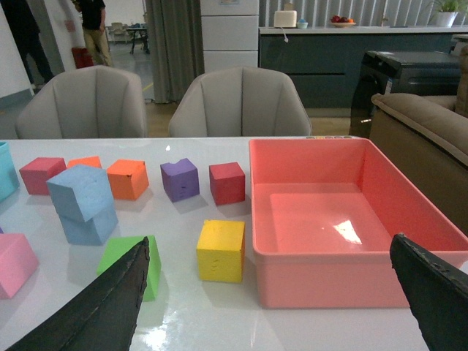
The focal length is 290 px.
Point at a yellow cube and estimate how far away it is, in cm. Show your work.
Pixel: (221, 249)
Opposite edges: (218, 281), (221, 220)
Span in the image = √((221 - 218)² + (281 - 220)²) = 61 px
Real span ≈ 8.6 cm
Depth = focal length · real span / span in the image = 290 · 8.6 / 61 = 40.9 cm
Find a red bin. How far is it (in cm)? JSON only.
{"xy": [329, 289], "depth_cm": 34.6}
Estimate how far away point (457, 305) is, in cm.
7.2
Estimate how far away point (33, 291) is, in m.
0.41
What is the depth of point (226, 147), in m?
0.81
